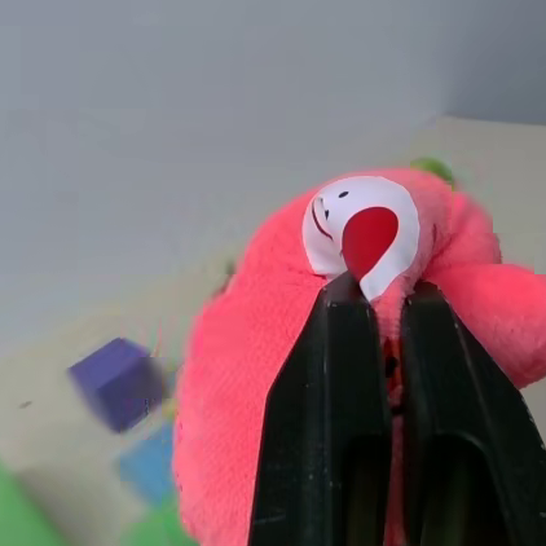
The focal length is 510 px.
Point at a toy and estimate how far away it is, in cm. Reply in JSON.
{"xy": [118, 379], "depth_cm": 36.5}
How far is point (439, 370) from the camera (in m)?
0.068
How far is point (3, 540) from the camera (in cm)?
26.2
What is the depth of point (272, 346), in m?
0.108
